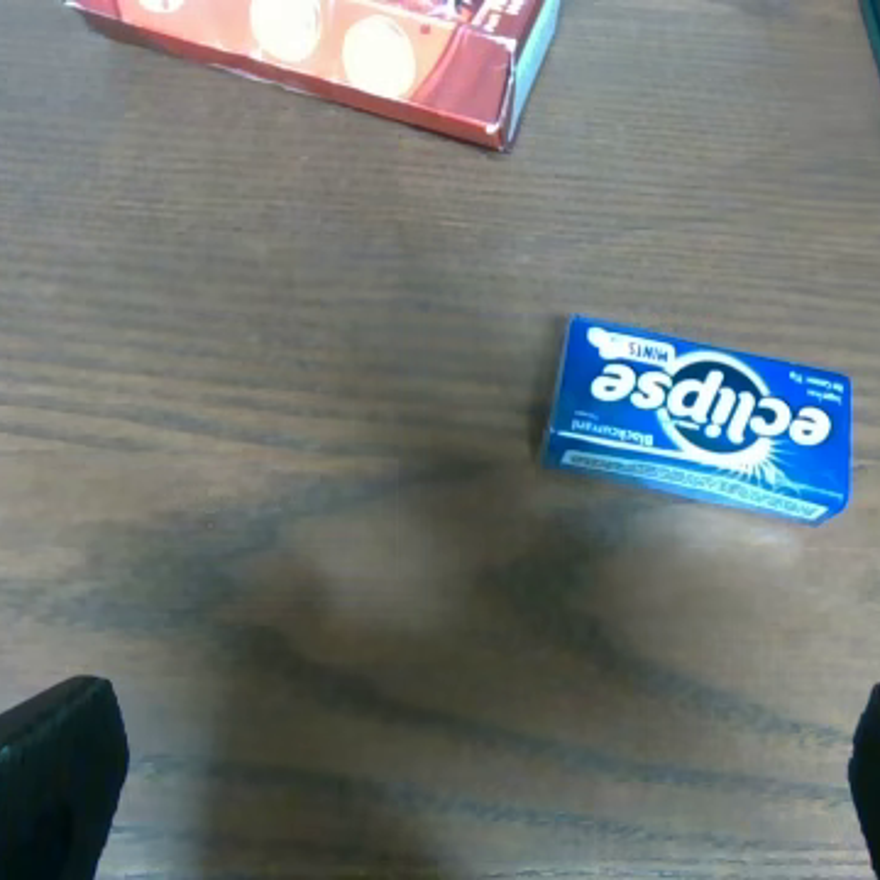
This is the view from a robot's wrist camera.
the red snack box near (431, 62) in-plane gripper correction: 1.4 cm left / 7.0 cm up
required lateral move for the blue mint box near (690, 419): right
approach-axis distance from the gripper tips to the red snack box near (431, 62): 18.1 cm
